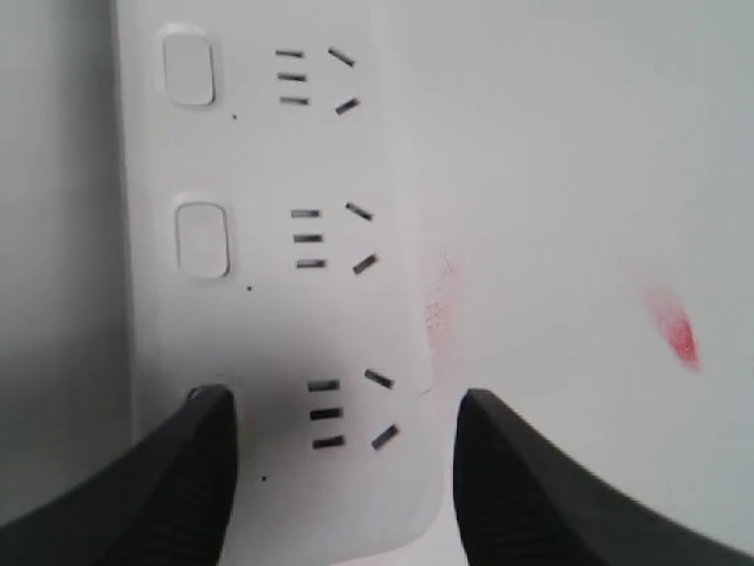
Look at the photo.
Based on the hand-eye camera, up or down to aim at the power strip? Head up to aim at the power strip.
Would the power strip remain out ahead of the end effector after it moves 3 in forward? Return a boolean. False
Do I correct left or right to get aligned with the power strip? From what I can see, left.
